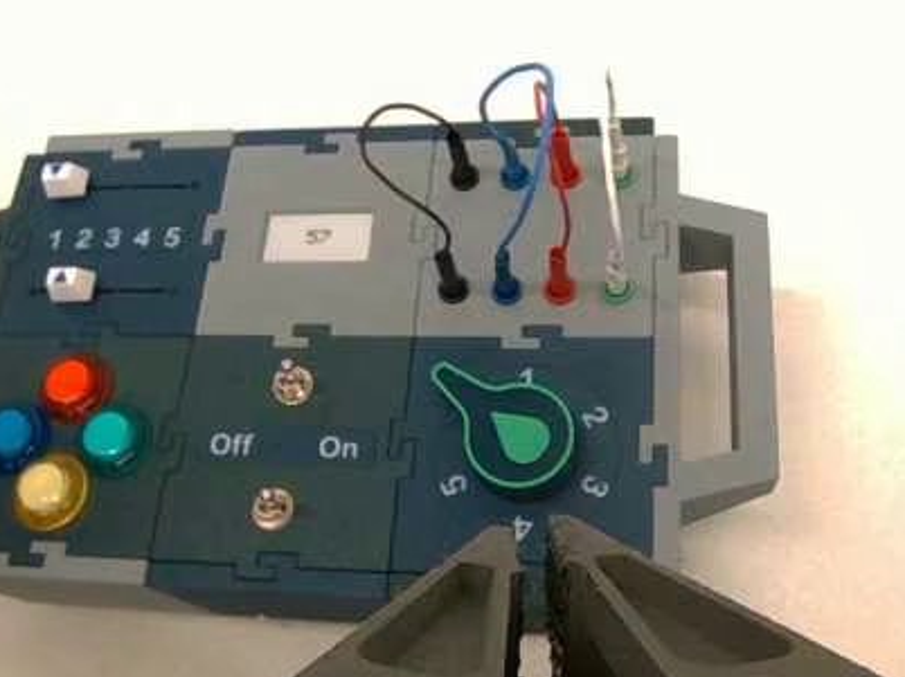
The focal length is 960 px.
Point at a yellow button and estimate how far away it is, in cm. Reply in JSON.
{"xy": [52, 484], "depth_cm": 39.6}
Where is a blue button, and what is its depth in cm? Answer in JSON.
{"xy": [12, 428], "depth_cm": 41.0}
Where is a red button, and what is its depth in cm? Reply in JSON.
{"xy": [77, 383], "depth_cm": 41.2}
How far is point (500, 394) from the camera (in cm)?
37.2
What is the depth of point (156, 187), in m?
0.456
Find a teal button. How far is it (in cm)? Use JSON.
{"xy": [111, 432], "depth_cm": 40.0}
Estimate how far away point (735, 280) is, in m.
0.390
